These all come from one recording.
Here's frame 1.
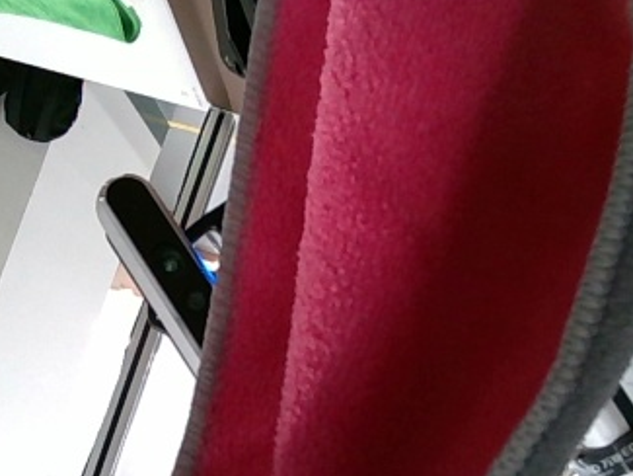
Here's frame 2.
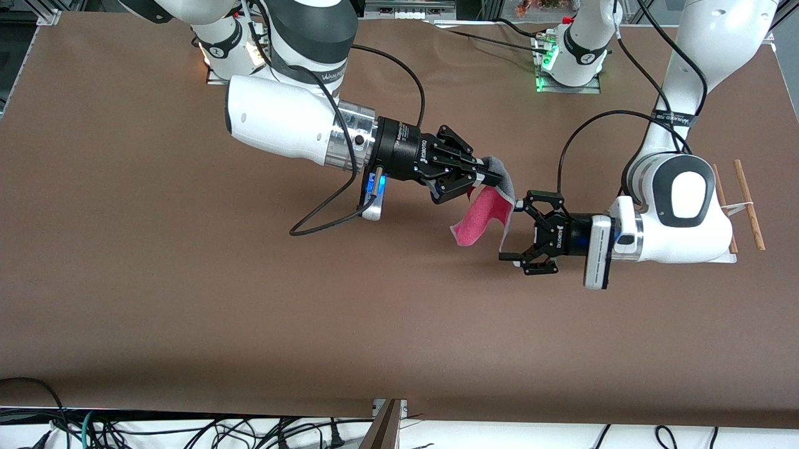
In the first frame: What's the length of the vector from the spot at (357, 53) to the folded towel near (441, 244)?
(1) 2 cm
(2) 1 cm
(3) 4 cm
(3)
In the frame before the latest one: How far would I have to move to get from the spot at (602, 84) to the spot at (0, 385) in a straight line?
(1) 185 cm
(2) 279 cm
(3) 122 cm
(2)
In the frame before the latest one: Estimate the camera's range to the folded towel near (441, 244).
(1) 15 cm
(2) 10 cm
(1)
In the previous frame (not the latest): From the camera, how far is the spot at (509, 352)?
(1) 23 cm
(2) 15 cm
(2)
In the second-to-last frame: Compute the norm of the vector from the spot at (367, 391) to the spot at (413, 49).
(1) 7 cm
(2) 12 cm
(1)
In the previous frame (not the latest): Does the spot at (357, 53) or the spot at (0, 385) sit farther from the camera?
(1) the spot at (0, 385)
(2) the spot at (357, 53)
(1)
